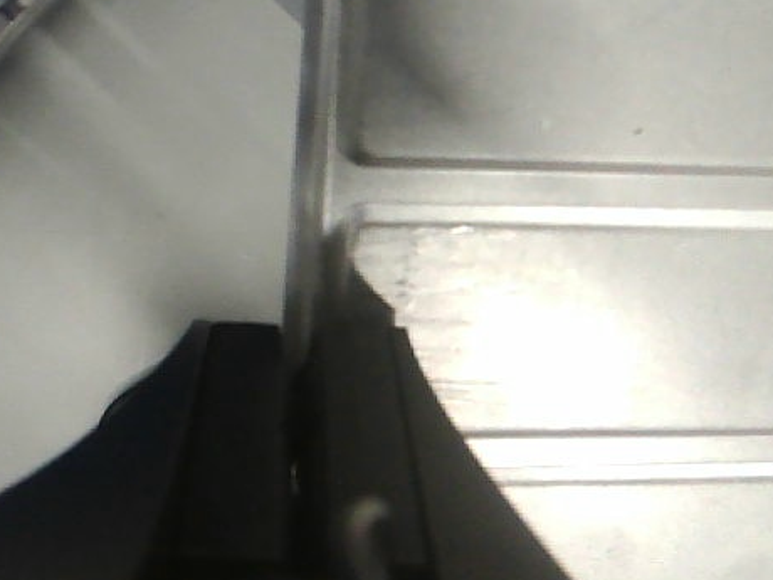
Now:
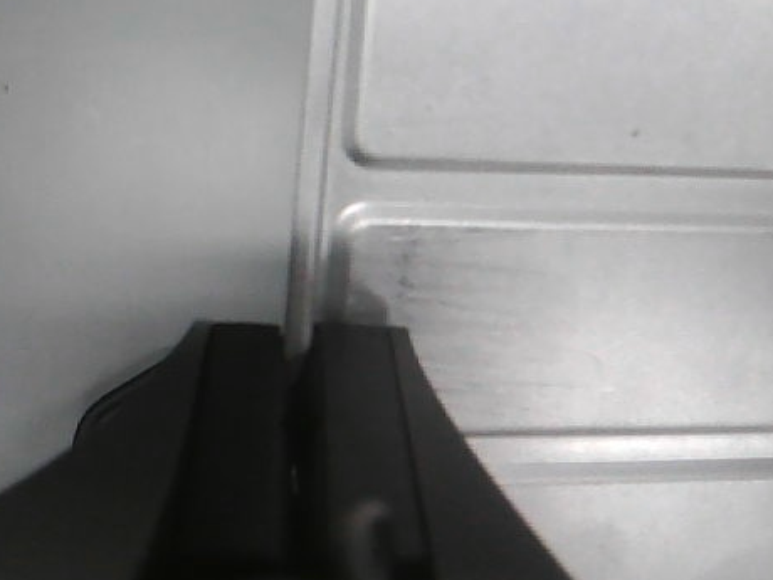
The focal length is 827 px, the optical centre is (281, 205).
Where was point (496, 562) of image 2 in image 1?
on the gripper
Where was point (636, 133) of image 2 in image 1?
[645, 132]
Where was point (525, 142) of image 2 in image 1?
[532, 140]
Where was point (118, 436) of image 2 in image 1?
on the gripper
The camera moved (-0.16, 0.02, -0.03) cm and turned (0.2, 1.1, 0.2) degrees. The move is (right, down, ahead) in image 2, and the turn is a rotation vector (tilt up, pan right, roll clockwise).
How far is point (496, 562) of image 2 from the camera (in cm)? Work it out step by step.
Same point in image 1: it moves with the camera, so can't triangulate
Depth by eye ≈ 6.8 cm
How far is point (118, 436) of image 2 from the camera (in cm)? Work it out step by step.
Same point in image 1: it moves with the camera, so can't triangulate
Depth by eye ≈ 8.6 cm
